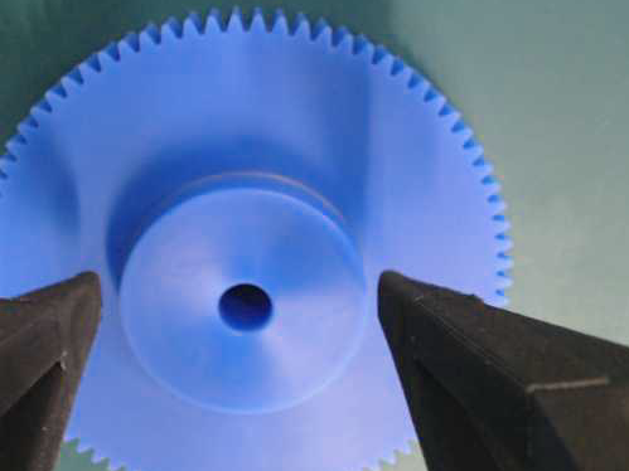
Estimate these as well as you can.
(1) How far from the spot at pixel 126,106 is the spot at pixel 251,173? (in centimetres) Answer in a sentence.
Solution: The segment joining the spot at pixel 251,173 and the spot at pixel 126,106 has a length of 3.1 centimetres.
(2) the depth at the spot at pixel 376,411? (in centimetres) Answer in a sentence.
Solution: As far as I can tell, the spot at pixel 376,411 is 20.3 centimetres from the camera.
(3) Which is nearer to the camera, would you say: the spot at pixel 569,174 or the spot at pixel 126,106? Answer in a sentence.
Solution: Checking the spot at pixel 569,174 against the spot at pixel 126,106, the one with less depth is the spot at pixel 126,106.
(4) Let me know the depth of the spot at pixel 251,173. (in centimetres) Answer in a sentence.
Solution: The distance between the camera and the spot at pixel 251,173 comes out to 17.7 centimetres.
